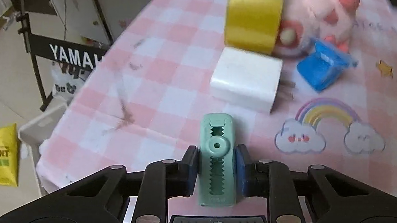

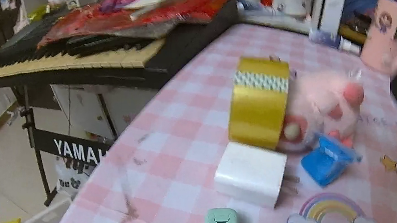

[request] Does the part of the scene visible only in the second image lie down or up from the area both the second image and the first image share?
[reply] Up.
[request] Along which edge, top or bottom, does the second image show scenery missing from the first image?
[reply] Top.
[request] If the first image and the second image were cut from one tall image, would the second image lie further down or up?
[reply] Up.
